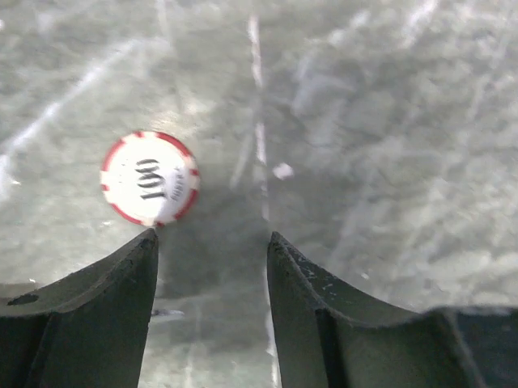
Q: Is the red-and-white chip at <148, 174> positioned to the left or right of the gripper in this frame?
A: Left
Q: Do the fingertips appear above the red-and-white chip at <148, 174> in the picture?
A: No
